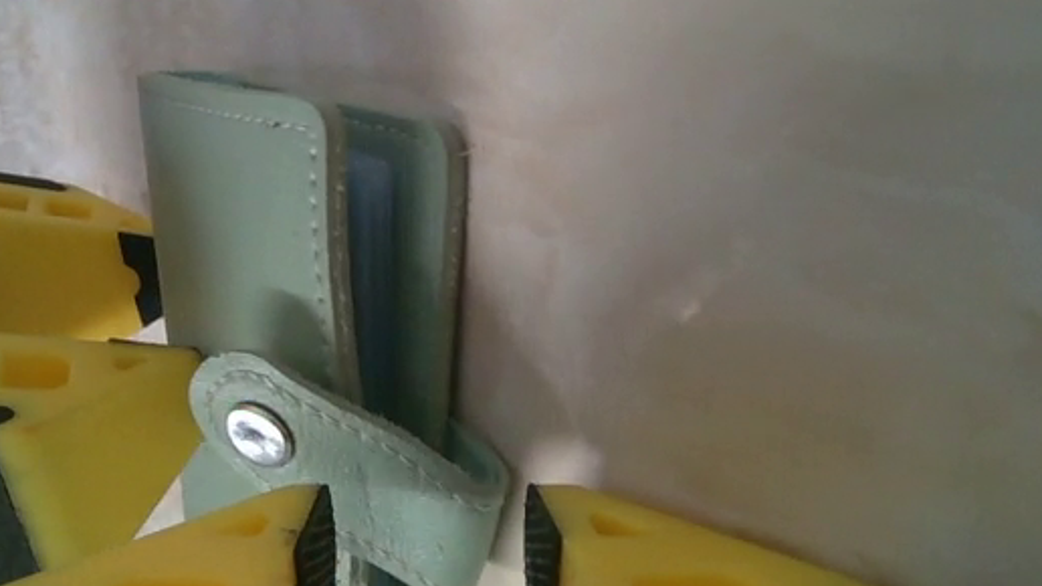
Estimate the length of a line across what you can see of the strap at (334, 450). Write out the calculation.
Actual size ≈ 4.8 cm
Endpoints: (194, 372), (494, 540)
Apparent size = √((494 - 194)² + (540 - 372)²) = 344 px
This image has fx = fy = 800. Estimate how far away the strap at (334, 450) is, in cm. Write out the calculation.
Distance from the camera = focal length · actual size / apparent size = 800 · 4.8 / 344 = 11.2 cm
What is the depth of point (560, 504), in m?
0.084
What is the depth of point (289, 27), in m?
0.131
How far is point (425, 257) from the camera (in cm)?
10.4
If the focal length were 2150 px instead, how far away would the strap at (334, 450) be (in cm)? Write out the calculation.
Distance from the camera = focal length · actual size / apparent size = 2150 · 4.8 / 344 = 30.0 cm
